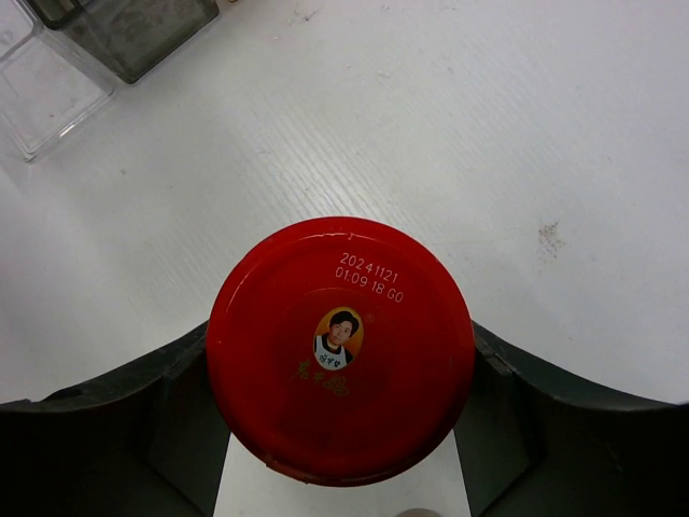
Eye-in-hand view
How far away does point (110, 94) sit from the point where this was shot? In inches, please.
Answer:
~10 inches
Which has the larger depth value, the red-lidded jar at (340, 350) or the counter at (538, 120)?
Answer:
the counter
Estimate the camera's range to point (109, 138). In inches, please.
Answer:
~10 inches
